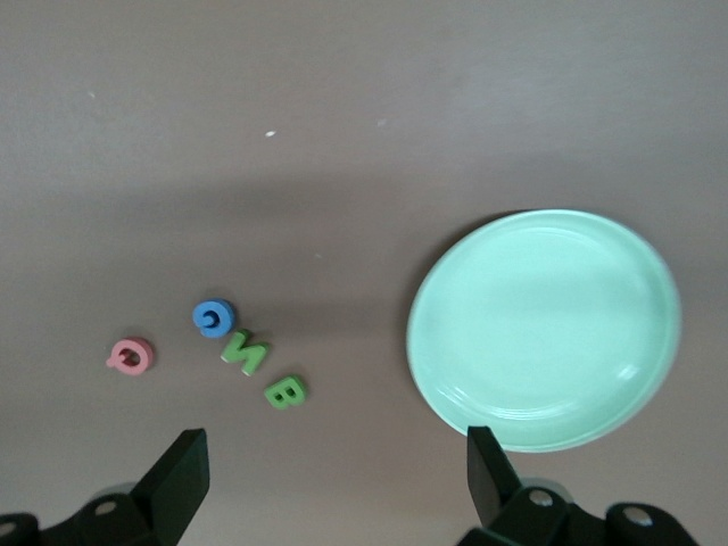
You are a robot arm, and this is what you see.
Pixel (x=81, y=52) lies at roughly 12.3 in from the camera.
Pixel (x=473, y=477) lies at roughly 5.5 in from the camera.
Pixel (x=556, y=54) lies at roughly 11.8 in from the camera.
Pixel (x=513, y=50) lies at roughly 11.8 in from the camera.
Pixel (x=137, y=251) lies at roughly 13.9 in from the camera.
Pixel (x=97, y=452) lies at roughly 16.1 in from the camera.
